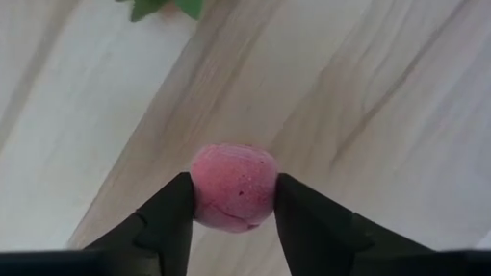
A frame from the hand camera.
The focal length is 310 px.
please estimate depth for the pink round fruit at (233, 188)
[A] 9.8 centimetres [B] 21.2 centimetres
A
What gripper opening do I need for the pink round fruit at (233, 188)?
2.6 centimetres
